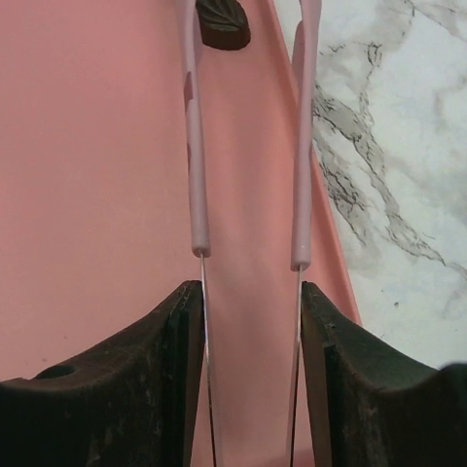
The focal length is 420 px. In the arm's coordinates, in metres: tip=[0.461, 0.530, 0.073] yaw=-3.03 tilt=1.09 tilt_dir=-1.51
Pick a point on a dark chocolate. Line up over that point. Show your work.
Dark chocolate: at (217, 39)
Going straight down, the gripper lands at: (245, 298)
Gap right in the image: about -0.015 m
Gap up in the image: about 0.124 m
Image right, in the arm's axes = (cos(yaw), sin(yaw)) = (cos(-3.03), sin(-3.03)) = (-0.994, -0.111)
Image up, in the arm's axes = (-sin(yaw), cos(yaw)) = (0.111, -0.994)
Move = gap right * image right + gap up * image up = -0.015 * (-0.994, -0.111) + 0.124 * (0.111, -0.994) = (0.029, -0.122) m
Target = tip + move = (0.461, 0.530) + (0.029, -0.122) = (0.490, 0.408) m
Distance to move = sqrt(0.029^2 + (-0.122)^2) = 0.125 m
Already lined up (within 0.02 m)? 0.125 >= 0.02, so no
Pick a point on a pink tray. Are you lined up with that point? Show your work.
Pink tray: at (22, 223)
Going straight down, the gripper lands at: (245, 298)
Gap right in the image: about -0.100 m
Gap up in the image: about 0.033 m
Image right, in the arm's axes = (cos(yaw), sin(yaw)) = (cos(-3.03), sin(-3.03)) = (-0.994, -0.111)
Image up, in the arm's axes = (-sin(yaw), cos(yaw)) = (0.111, -0.994)
Move = gap right * image right + gap up * image up = -0.100 * (-0.994, -0.111) + 0.033 * (0.111, -0.994) = (0.103, -0.022) m
Target = tip + move = (0.461, 0.530) + (0.103, -0.022) = (0.564, 0.508) m
Distance to move = sqrt(0.103^2 + (-0.022)^2) = 0.105 m
Lined up (within 0.02 m)? 0.105 >= 0.02, so no
